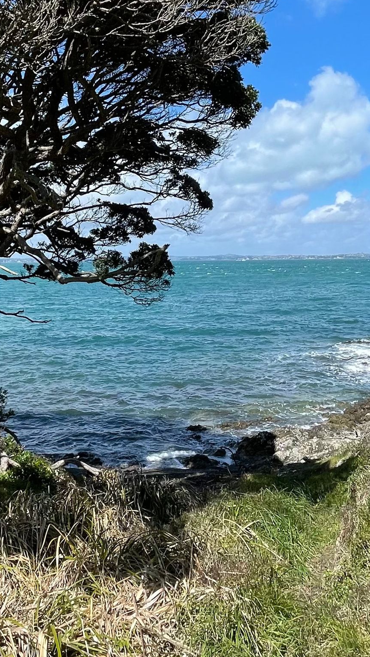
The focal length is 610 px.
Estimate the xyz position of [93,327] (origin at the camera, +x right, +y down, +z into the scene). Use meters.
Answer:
(-5.93, -0.40, 39.33)

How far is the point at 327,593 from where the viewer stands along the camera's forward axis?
5.84 m

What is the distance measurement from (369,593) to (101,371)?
20497 mm

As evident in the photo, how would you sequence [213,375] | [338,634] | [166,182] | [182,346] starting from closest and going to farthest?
[338,634] → [166,182] → [213,375] → [182,346]

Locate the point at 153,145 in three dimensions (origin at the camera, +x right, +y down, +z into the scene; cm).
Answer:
(-58, -344, 1085)

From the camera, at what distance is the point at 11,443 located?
12.8m

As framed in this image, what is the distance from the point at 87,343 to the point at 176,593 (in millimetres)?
26795

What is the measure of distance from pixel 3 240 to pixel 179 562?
610 centimetres

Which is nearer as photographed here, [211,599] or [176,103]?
[211,599]

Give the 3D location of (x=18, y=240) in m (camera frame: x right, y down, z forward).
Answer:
(-2.91, -1.56, 10.28)

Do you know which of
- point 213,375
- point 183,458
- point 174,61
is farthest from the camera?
point 213,375

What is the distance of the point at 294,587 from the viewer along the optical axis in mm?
6159

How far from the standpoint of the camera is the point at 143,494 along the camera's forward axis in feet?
27.4

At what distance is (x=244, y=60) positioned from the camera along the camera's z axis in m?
9.33

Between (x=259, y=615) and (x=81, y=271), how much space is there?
7.63 metres

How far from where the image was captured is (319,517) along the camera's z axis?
8.52m

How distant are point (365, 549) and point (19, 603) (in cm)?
311

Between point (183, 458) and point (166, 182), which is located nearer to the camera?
point (166, 182)

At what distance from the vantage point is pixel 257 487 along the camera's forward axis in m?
11.0

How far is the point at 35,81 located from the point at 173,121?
270cm

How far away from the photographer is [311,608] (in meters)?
5.63

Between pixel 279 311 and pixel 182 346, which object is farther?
pixel 279 311

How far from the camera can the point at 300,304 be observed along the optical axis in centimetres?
5594
